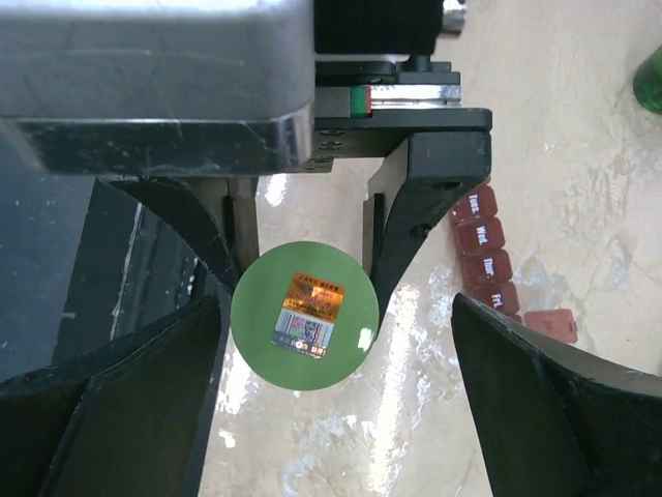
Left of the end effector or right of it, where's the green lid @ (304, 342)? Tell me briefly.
Measured against the claw, the green lid @ (304, 342) lies left.
